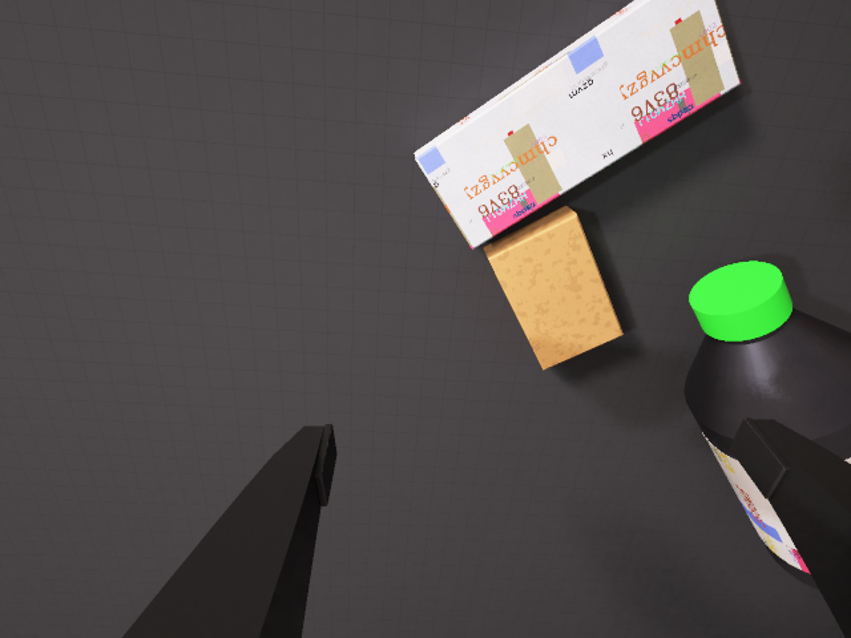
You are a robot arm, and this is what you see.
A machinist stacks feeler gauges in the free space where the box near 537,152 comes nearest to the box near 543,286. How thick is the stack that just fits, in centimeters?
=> 0.7
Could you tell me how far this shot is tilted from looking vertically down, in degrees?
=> 27
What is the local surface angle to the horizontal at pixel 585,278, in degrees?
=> 0
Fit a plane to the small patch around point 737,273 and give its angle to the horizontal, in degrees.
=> 90
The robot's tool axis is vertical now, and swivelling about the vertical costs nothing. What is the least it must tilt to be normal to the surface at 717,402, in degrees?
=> 74
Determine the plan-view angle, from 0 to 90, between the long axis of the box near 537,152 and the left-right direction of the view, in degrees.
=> 33
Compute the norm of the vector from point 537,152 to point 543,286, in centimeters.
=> 5.3
